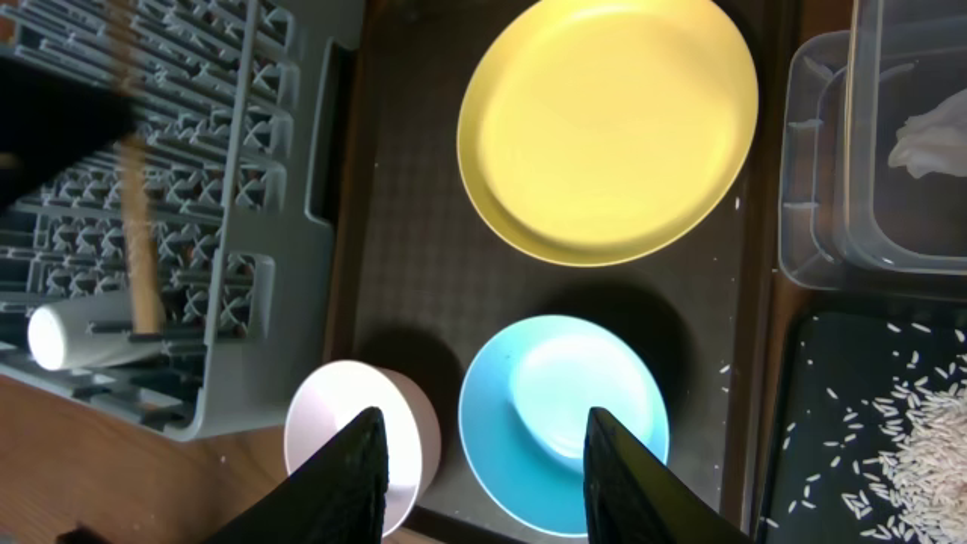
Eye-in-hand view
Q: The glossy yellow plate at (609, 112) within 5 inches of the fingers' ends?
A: no
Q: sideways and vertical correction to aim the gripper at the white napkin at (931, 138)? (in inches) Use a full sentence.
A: Centering the claw on the white napkin means moving it 7.7 inches right and 1.4 inches up.
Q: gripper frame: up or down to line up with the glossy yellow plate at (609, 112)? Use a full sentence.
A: In the gripper's frame, the vertical direction toward the glossy yellow plate at (609, 112) is up.
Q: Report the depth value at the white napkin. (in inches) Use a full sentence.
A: In camera coordinates, the white napkin has a depth of 8.3 inches.
